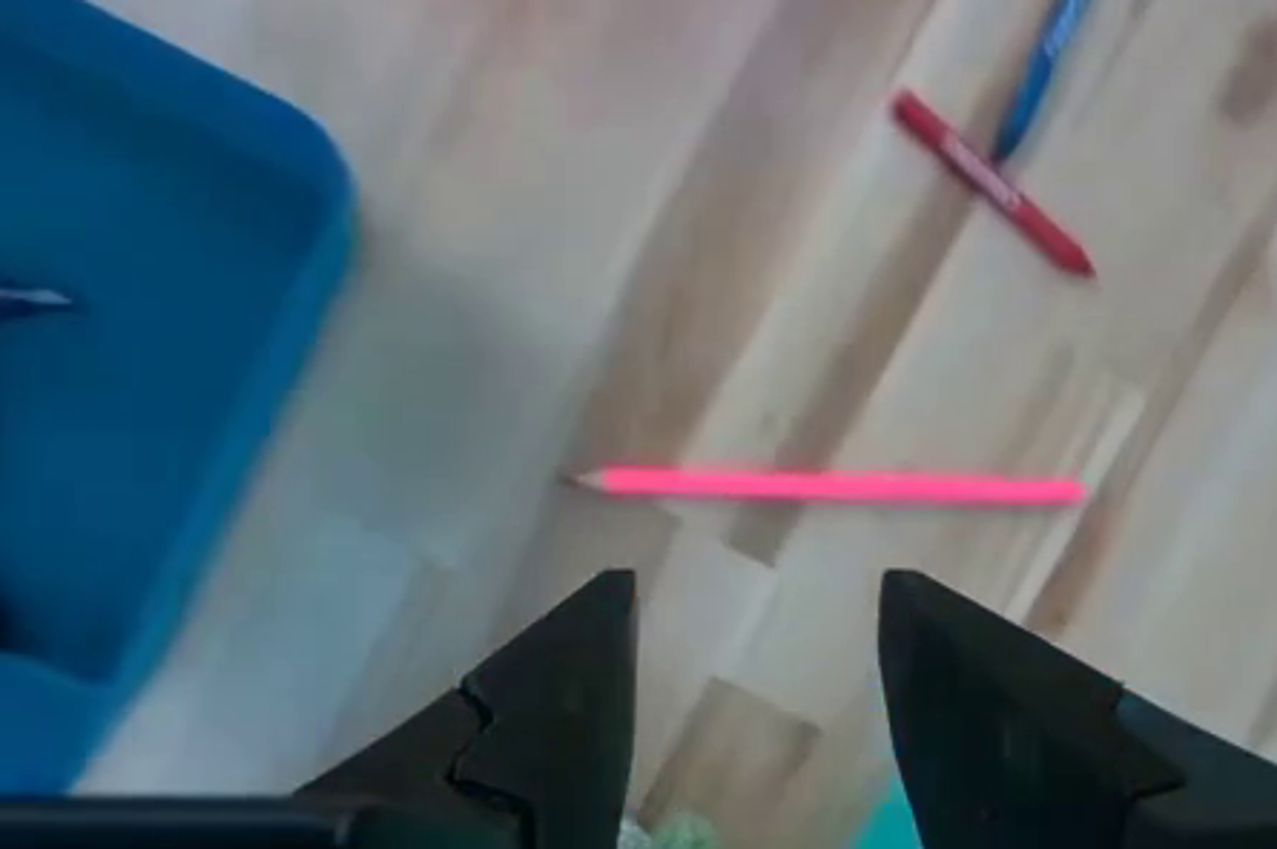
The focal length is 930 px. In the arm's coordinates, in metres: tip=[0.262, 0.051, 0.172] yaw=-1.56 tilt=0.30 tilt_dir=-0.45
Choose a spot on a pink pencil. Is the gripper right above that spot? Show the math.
Pink pencil: at (629, 480)
Spot straight below the gripper: (642, 470)
Error right in the image ≈ -0.004 m
Error up in the image ≈ -0.003 m
Image right, in the arm's axes = (cos(yaw), sin(yaw)) = (cos(-1.56), sin(-1.56)) = (0.011, -1.000)
Image up, in the arm's axes = (-sin(yaw), cos(yaw)) = (1.000, 0.011)
Move = error right × image right + error up × image up = -0.004 × (0.011, -1.000) + (-0.003) × (1.000, 0.011) = (-0.003, 0.004) m
Target = tip + move = (0.262, 0.051) + (-0.003, 0.004) = (0.259, 0.055) m
Distance to move = √((-0.003)² + 0.004²) = 0.005 m
Lined up (within 0.02 m)? 0.005 < 0.02, so yes
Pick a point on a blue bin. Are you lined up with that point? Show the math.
Blue bin: at (130, 185)
Spot straight below the gripper: (642, 470)
Error right in the image ≈ -0.147 m
Error up in the image ≈ 0.085 m
Image right, in the arm's axes = (cos(yaw), sin(yaw)) = (cos(-1.56), sin(-1.56)) = (0.011, -1.000)
Image up, in the arm's axes = (-sin(yaw), cos(yaw)) = (1.000, 0.011)
Move = error right × image right + error up × image up = -0.147 × (0.011, -1.000) + 0.085 × (1.000, 0.011) = (0.083, 0.148) m
Target = tip + move = (0.262, 0.051) + (0.083, 0.148) = (0.345, 0.199) m
Distance to move = √(0.083² + 0.148²) = 0.170 m
Lined up (within 0.02 m)? 0.170 ≥ 0.02, so no
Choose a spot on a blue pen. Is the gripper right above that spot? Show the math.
Blue pen: at (1068, 7)
Spot straight below the gripper: (642, 470)
Error right in the image ≈ 0.138 m
Error up in the image ≈ 0.148 m
Image right, in the arm's axes = (cos(yaw), sin(yaw)) = (cos(-1.56), sin(-1.56)) = (0.011, -1.000)
Image up, in the arm's axes = (-sin(yaw), cos(yaw)) = (1.000, 0.011)
Move = error right × image right + error up × image up = 0.138 × (0.011, -1.000) + 0.148 × (1.000, 0.011) = (0.150, -0.136) m
Target = tip + move = (0.262, 0.051) + (0.150, -0.136) = (0.412, -0.085) m
Distance to move = √(0.150² + (-0.136)²) = 0.202 m
Lined up (within 0.02 m)? 0.202 ≥ 0.02, so no
